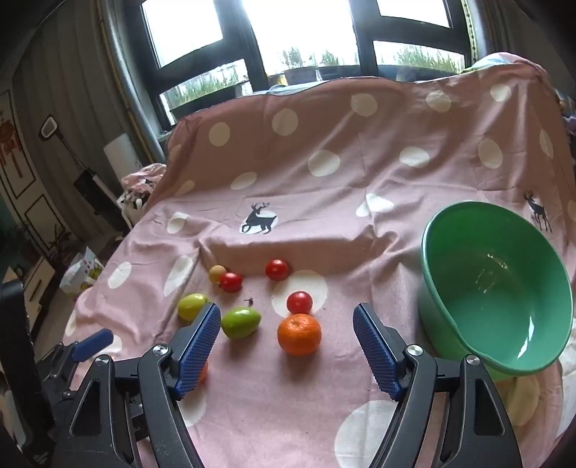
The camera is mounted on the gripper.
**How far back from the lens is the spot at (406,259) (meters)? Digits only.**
0.221

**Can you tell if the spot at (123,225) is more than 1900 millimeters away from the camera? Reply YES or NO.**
NO

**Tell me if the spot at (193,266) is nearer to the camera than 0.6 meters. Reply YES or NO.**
YES

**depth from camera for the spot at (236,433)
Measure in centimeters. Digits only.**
15.0

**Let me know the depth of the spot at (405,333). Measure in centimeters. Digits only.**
16.4

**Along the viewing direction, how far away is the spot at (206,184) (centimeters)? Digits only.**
55.9

